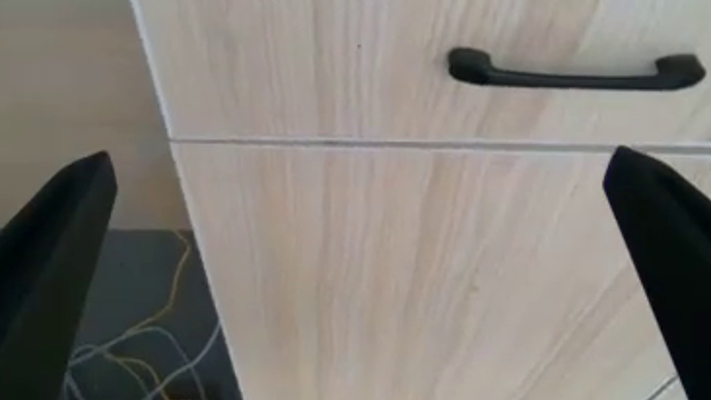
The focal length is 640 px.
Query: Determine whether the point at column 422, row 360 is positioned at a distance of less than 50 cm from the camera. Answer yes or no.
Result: no
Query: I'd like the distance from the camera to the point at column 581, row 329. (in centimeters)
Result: Close to 56 cm.
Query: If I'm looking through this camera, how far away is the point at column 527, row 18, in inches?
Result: Depth: 12 in.
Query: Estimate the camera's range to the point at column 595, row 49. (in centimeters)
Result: Depth: 33 cm.
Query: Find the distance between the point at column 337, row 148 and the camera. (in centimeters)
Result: Looks like 38 cm.
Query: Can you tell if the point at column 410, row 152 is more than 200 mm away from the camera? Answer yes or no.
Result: yes
